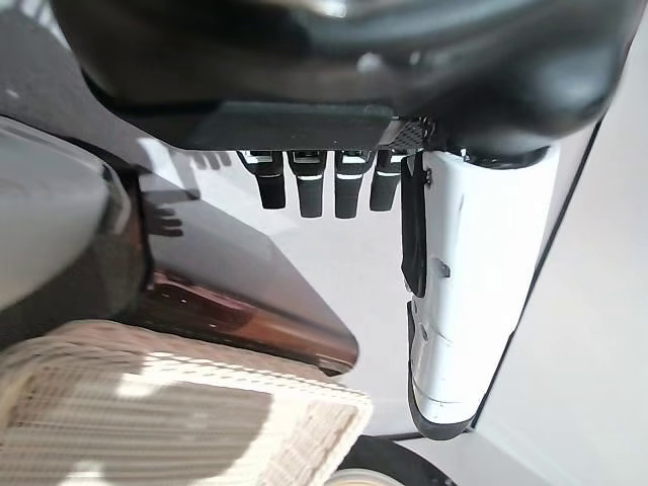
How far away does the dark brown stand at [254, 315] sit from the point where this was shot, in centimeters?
34.3
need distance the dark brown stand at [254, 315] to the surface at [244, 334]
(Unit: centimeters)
2.1
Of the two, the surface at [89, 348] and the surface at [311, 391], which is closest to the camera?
surface at [89, 348]
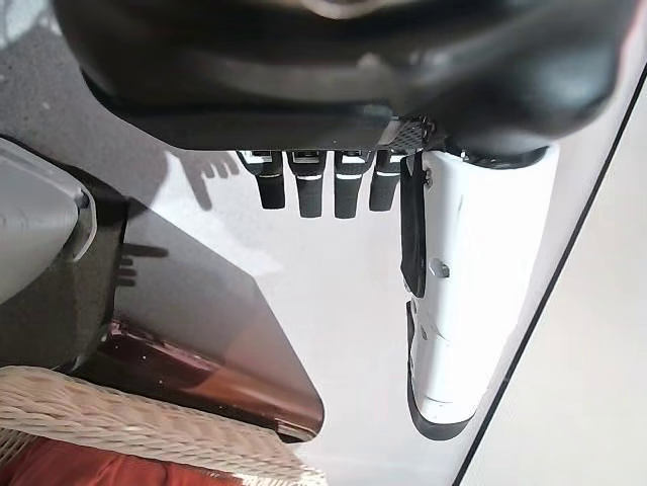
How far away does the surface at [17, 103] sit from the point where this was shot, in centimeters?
47.1
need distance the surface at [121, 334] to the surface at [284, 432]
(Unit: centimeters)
24.6
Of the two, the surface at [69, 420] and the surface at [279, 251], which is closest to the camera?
surface at [69, 420]
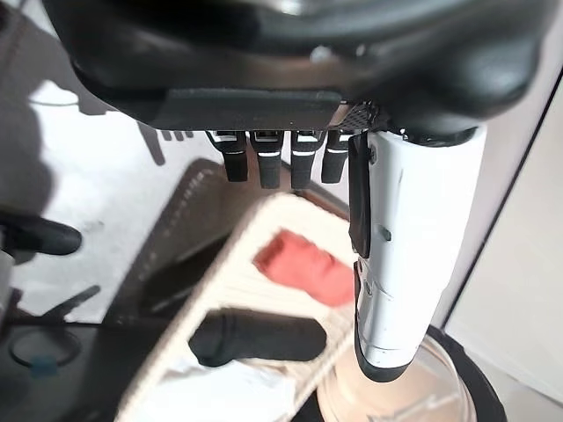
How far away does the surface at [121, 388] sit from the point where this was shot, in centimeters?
42.0
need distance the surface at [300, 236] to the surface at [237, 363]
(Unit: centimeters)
21.7
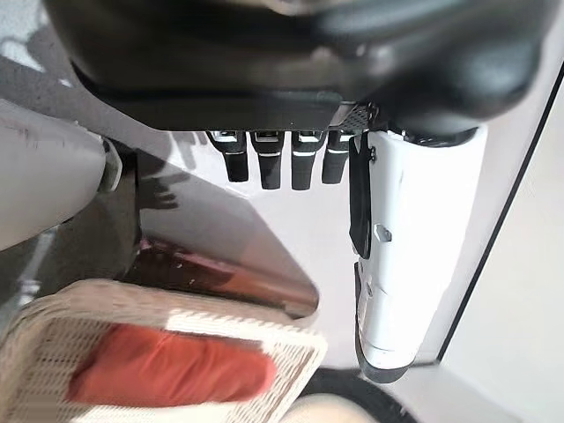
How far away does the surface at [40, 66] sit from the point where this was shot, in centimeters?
49.7
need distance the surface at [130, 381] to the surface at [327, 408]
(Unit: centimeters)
46.0
